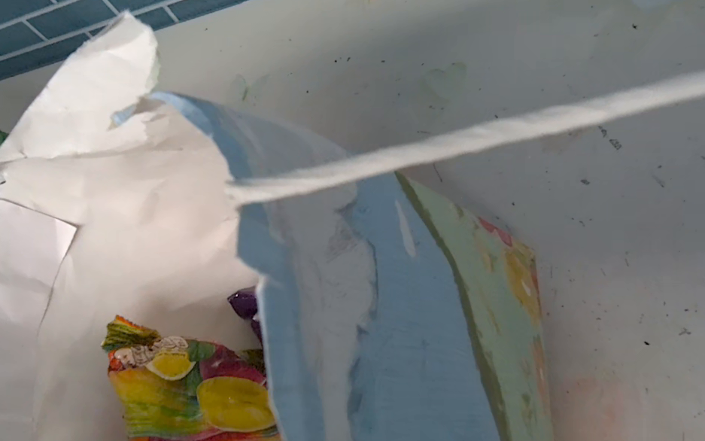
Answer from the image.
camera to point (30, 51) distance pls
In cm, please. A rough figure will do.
66 cm
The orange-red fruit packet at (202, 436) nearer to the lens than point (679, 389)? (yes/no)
Yes
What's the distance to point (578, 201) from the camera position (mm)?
366 mm
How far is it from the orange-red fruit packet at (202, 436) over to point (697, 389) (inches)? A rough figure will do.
11 in
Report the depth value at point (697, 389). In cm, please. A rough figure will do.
30 cm
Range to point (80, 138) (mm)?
179 mm
